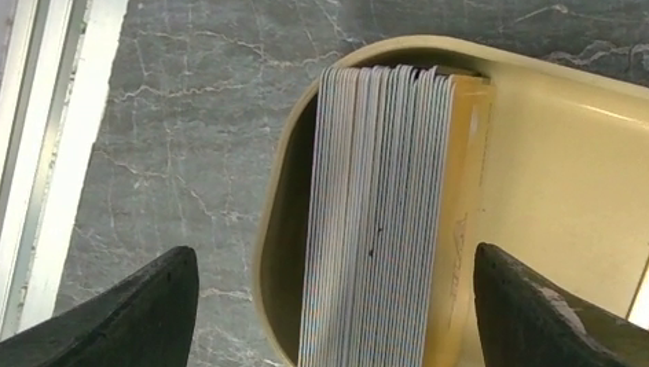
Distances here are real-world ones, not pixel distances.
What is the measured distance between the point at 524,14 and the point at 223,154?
10.7cm

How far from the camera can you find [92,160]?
220 millimetres

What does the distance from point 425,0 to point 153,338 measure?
0.415 ft

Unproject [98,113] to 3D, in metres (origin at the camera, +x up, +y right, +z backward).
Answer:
(0.025, -0.082, -0.217)

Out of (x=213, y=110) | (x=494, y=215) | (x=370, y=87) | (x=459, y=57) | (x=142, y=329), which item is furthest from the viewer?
(x=213, y=110)

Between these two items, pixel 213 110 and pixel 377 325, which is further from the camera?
pixel 213 110

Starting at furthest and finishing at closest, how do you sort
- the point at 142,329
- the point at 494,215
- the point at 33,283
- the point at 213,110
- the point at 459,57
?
the point at 33,283 → the point at 213,110 → the point at 494,215 → the point at 459,57 → the point at 142,329

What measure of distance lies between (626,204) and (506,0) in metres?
0.070

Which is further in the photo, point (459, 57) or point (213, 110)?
point (213, 110)

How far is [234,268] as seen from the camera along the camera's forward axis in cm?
21.2

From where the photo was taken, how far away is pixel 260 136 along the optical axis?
202 millimetres

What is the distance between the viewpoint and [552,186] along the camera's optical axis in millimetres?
177

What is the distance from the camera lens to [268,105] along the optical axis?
0.199 metres

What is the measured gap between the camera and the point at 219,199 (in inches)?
8.24

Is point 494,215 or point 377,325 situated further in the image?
point 494,215

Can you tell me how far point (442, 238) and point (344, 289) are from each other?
1.03 inches

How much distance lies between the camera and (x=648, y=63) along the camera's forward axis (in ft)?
0.552

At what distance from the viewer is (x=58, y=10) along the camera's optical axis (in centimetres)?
23.8

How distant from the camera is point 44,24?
24.5cm

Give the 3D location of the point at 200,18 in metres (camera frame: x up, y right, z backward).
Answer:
(0.055, -0.042, -0.200)

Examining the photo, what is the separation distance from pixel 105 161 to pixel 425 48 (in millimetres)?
125

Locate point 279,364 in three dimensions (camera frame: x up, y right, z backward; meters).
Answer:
(-0.065, -0.016, -0.214)

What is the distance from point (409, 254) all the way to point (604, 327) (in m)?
0.053
